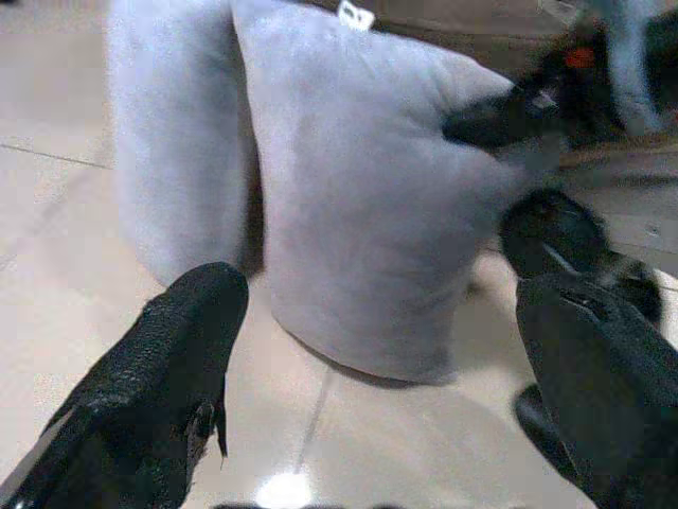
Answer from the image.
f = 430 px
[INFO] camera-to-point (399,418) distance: 558 millimeters
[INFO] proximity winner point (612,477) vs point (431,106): point (612,477)
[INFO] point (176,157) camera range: 478 millimeters
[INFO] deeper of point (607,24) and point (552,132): point (552,132)
